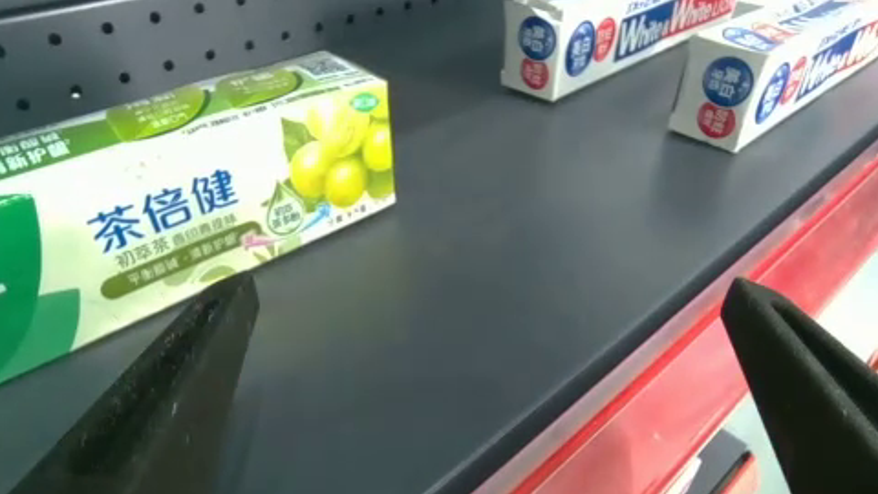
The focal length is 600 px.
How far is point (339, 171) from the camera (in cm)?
22.9
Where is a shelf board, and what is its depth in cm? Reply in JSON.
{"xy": [463, 322], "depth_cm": 19.7}
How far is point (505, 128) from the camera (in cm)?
30.5
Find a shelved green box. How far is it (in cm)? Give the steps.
Location: (114, 249)
Edge pixels: (59, 123), (146, 317)
Span in pixels = sqrt((146 - 59)^2 + (317 - 123)^2) = 213 px
Real span ≈ 6.6 cm
Depth = focal length * real span / span in pixels = 600 * 6.6 / 213 = 18.6 cm
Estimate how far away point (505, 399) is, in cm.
17.0
